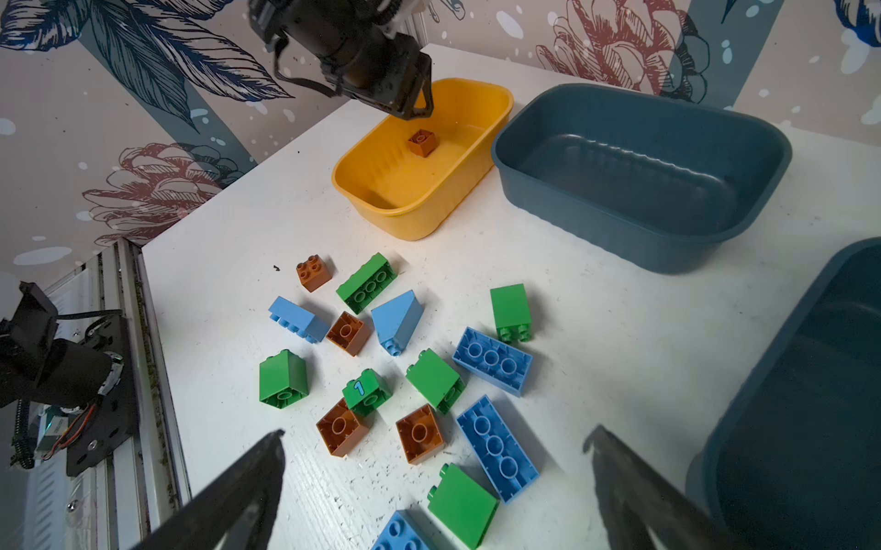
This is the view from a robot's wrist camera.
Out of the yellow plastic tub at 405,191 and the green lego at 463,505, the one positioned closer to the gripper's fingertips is the green lego.
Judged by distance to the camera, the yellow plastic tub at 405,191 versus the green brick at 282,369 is farther.
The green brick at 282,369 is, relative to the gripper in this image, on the left.
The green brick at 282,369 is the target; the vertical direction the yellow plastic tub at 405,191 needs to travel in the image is down.
